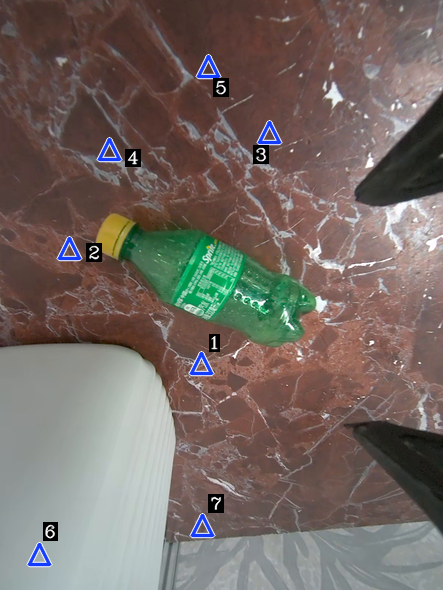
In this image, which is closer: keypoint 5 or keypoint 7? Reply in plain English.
Keypoint 5 is the nearer one.

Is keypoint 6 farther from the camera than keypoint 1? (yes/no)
No

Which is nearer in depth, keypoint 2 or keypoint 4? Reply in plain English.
Should be keypoint 4.

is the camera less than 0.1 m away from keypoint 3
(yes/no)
No

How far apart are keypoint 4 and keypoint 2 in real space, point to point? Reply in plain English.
They're about 0.088 m apart.

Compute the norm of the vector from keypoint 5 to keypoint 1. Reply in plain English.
It's about 0.250 m.

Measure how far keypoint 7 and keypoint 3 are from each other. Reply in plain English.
It's about 0.671 m.

